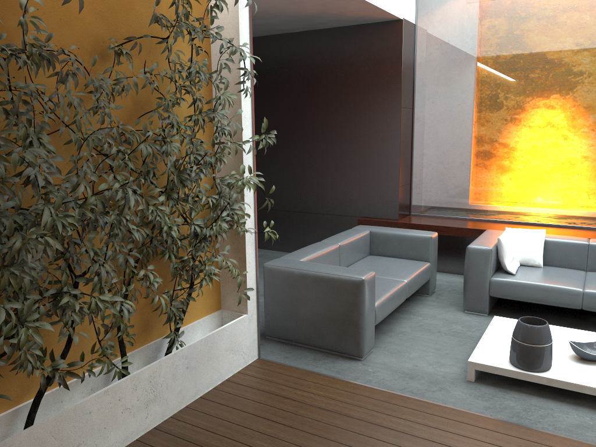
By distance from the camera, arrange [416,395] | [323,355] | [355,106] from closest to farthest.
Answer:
[416,395]
[323,355]
[355,106]

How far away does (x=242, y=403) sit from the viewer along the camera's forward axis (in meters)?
3.33

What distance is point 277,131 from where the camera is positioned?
7.17m

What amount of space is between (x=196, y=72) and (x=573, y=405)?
3184mm

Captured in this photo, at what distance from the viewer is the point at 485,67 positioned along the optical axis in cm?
612

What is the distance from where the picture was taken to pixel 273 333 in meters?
4.31

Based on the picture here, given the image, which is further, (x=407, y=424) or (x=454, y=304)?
(x=454, y=304)

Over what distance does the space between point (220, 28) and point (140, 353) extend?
210cm

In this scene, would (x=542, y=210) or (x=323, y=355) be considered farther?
(x=542, y=210)

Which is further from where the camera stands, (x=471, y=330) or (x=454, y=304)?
(x=454, y=304)

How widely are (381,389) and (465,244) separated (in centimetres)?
310

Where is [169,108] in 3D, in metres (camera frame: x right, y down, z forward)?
(-0.74, -0.66, 2.97)

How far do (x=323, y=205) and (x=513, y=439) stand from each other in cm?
442

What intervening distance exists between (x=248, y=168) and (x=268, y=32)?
3.93 m

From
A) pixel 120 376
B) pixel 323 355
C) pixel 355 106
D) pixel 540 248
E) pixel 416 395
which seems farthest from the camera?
pixel 355 106

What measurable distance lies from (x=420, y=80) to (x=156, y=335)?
4748 mm

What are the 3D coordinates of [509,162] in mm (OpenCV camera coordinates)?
(2522, -732, 6154)

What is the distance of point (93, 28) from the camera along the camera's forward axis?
278 cm

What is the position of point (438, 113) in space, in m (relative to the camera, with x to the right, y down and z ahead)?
(1.77, -1.39, 6.49)

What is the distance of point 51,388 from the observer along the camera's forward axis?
8.99 ft

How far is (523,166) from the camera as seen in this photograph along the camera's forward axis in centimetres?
608

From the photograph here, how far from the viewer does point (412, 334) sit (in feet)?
14.6

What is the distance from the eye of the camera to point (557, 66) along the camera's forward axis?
5.74 metres
